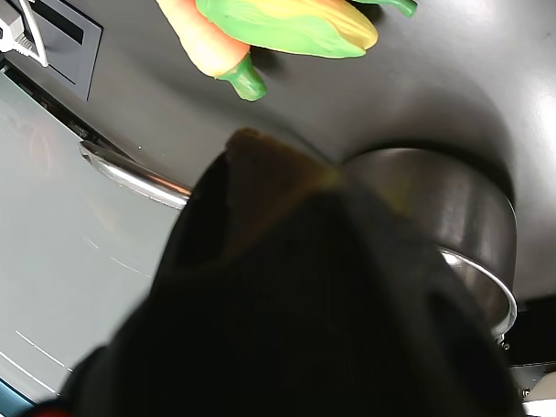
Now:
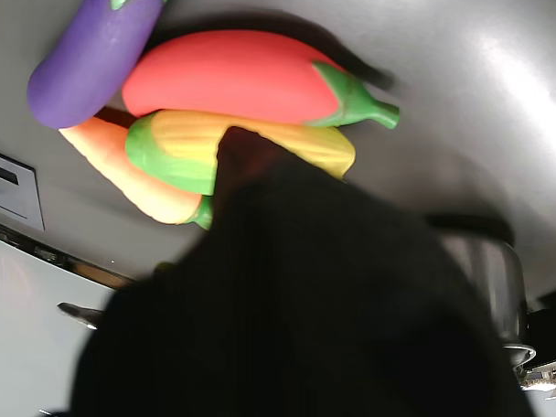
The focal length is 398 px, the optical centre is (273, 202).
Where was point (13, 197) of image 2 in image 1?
[71, 58]
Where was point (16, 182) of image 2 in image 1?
[80, 41]
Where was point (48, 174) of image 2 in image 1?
[113, 34]
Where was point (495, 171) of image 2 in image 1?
[500, 105]
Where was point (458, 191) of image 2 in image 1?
[465, 119]
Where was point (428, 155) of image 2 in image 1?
[441, 70]
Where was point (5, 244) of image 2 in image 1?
[44, 111]
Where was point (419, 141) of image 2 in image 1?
[434, 52]
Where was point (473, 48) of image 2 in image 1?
out of view
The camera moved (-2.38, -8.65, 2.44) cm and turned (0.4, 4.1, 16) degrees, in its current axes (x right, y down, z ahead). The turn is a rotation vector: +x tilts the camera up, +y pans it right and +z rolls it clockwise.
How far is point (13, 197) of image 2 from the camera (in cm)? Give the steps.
Match in image 1: (71, 58)
Lens distortion: too large to triangulate
Depth ≈ 34.4 cm
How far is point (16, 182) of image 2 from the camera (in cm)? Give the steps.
Match in image 1: (80, 41)
Lens distortion: too large to triangulate
Depth ≈ 31.6 cm
